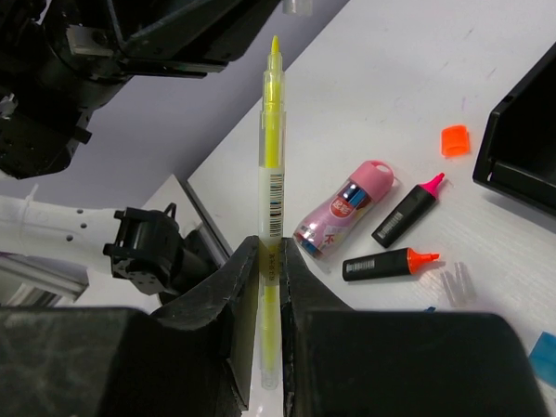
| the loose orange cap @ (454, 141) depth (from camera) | 38.5 centimetres. |
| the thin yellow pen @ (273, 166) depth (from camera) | 13.5 centimetres. |
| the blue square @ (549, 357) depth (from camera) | 25.5 centimetres. |
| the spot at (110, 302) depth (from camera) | 65.3 centimetres. |
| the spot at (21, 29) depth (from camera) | 20.9 centimetres. |
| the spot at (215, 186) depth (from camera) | 64.0 centimetres. |
